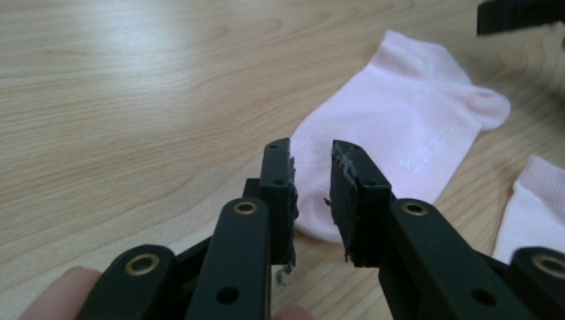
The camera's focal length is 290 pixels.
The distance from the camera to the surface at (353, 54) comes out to 205 mm.
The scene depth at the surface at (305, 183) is 119 mm.
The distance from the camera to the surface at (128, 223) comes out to 103 mm.
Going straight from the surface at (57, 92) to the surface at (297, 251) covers 126 mm.
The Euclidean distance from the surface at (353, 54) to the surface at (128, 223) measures 177 mm.
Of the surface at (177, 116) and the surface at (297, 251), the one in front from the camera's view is the surface at (297, 251).
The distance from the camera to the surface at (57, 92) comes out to 128 mm.
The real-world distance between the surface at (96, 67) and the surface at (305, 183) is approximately 118 mm.
